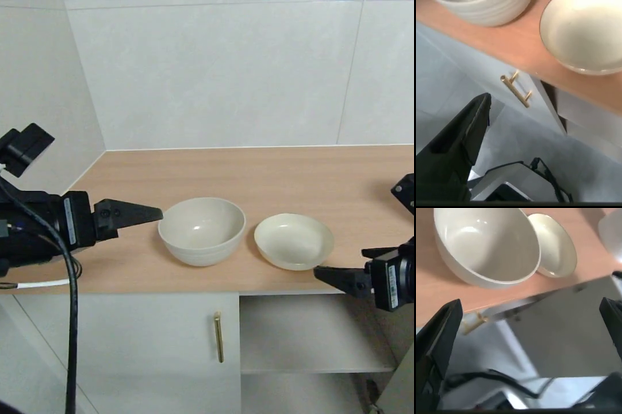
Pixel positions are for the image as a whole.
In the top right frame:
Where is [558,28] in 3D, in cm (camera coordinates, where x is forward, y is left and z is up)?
(24.8, -5.4, 10.1)

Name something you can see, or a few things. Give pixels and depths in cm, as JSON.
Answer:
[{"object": "shallow bowl", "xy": [602, 31], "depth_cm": 23.2}]

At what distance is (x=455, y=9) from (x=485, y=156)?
915 millimetres

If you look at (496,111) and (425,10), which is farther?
(496,111)

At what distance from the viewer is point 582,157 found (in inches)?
33.53

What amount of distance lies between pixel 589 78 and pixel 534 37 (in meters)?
0.10

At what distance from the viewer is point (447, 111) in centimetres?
80.4

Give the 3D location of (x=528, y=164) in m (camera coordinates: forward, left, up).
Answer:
(0.944, -0.053, -0.310)

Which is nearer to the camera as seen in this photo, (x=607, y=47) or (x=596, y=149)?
(x=607, y=47)

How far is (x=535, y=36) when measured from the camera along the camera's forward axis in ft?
0.86

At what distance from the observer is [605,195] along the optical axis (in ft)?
2.54

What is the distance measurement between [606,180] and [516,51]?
2.565ft

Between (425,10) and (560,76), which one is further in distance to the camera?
(425,10)

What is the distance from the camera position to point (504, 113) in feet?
3.49

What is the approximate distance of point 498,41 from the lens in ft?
0.91

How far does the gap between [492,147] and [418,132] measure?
15.38 inches

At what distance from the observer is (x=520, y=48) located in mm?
260

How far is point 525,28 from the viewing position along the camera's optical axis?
273 mm
